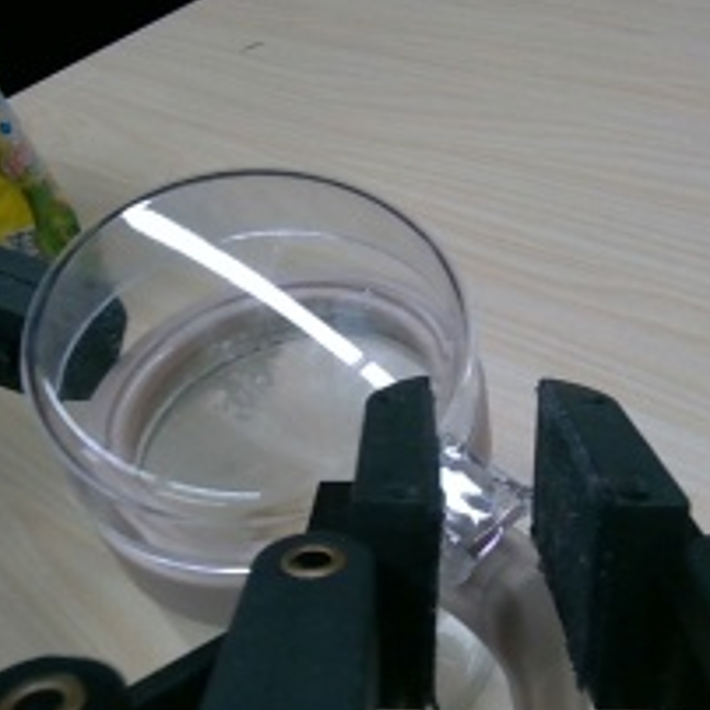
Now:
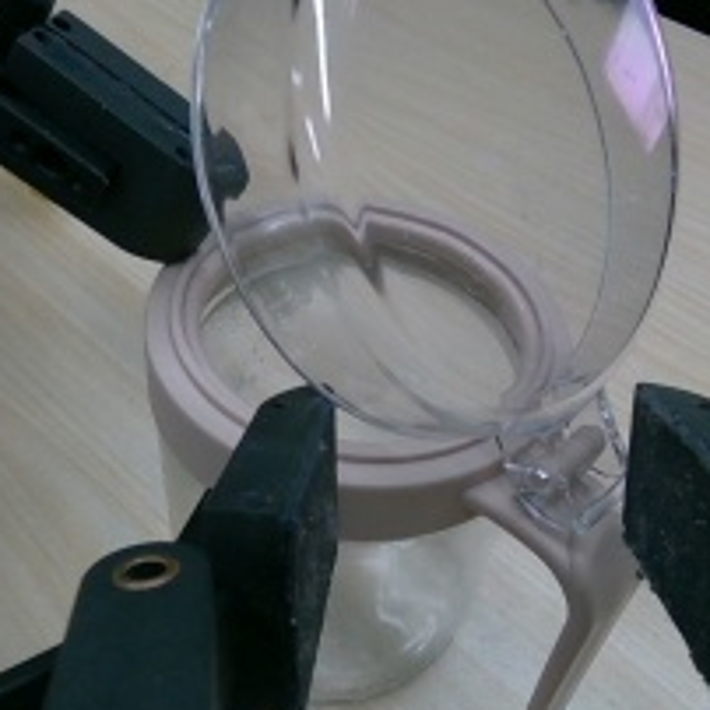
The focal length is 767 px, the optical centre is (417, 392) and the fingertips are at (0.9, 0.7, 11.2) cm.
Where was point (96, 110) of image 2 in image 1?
out of view
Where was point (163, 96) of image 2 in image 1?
[45, 273]
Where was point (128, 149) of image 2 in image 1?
[14, 329]
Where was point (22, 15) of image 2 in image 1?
out of view
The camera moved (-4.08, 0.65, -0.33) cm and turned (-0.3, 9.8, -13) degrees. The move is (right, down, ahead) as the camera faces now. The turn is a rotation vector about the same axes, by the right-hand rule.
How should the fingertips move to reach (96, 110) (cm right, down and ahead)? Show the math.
In image 1: out of view, so can't triangulate
Depth ≈ 12.0 cm
Right of the camera = (x - centre x) · depth / focal length = (96 - 417) · 12.0 / 767 = -5.0 cm
Down from the camera = (y - centre y) · depth / focal length = (110 - 392) · 12.0 / 767 = -4.4 cm
From the fingertips = (right, down, depth) - fingertips = (-5.0, -4.4, 12.0) - (0.9, 0.7, 11.2) = (-5.9, -5.1, 0.8) cm
Between the fingers? no
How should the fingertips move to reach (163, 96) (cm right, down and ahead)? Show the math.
In image 1: (45, 273)
Lens distortion: small
With the camera's turn undone = (45, 273) rotated by (0.3, -9.8, 13) degrees = (-90, 151)
Shift in x = -90 - 163 = -253 px
Pixels from centre = -90 - 417 = -507 px
Depth = (focal length · move right - pixels from centre · move ahead) / shift = (767 · (-4.08) - (-507) · (-0.33)) / (-253) = (-3129.36 - 167.31) / (-253) = -3296.67 / (-253) = 13.0 cm
Right of the camera = (x - centre x) · depth / focal length = (163 - 417) · 13.0 / 767 = -4.3 cm
Down from the camera = (y - centre y) · depth / focal length = (96 - 392) · 13.0 / 767 = -5.0 cm
From the fingertips = (right, down, depth) - fingertips = (-4.3, -5.0, 13.0) - (0.9, 0.7, 11.2) = (-5.2, -5.7, 1.8) cm
Between the fingers? no
